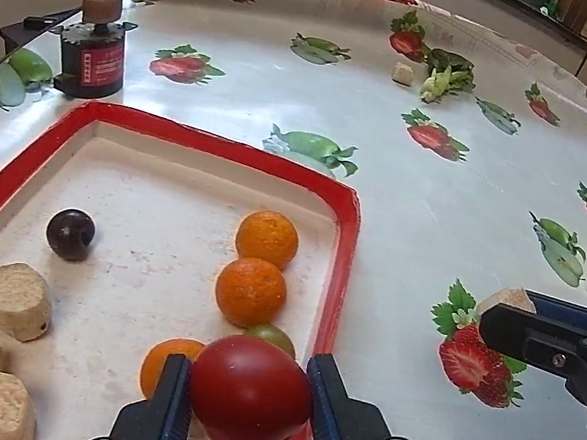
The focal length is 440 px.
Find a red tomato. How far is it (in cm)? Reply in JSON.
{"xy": [249, 396], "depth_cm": 10.4}
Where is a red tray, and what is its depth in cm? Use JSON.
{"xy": [345, 271], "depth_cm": 23.7}
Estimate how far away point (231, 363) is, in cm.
10.8
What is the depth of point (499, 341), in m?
0.153
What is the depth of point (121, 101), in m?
0.355
